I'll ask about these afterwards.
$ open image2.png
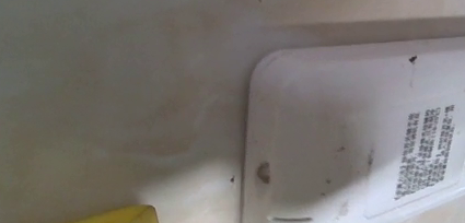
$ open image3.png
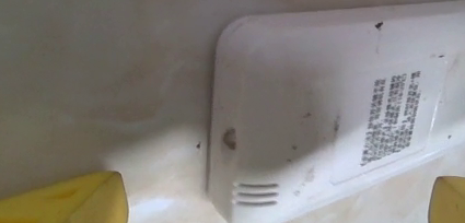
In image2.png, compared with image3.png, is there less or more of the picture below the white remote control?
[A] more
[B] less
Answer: B
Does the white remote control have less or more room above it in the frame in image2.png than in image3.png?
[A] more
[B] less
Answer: A
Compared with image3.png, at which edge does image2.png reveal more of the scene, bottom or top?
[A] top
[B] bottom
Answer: A
